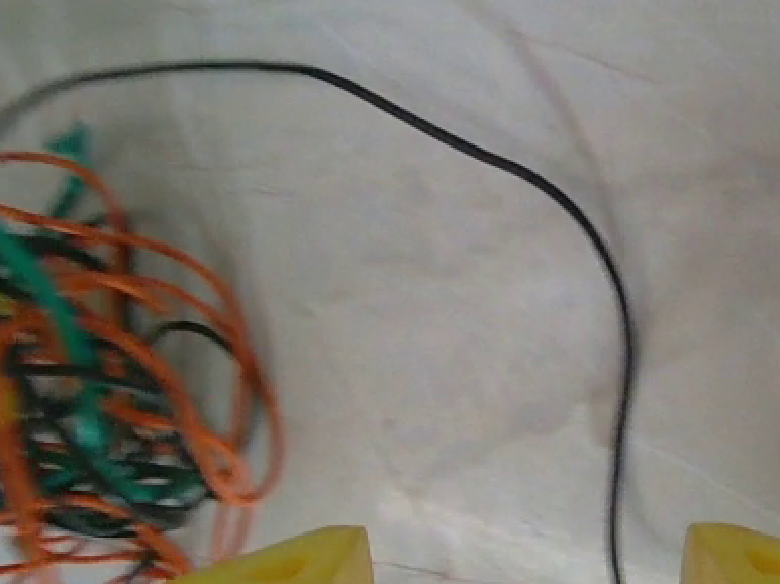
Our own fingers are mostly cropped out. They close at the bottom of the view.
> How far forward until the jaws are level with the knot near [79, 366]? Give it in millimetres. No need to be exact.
53 mm.
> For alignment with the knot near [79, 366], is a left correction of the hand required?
Yes.
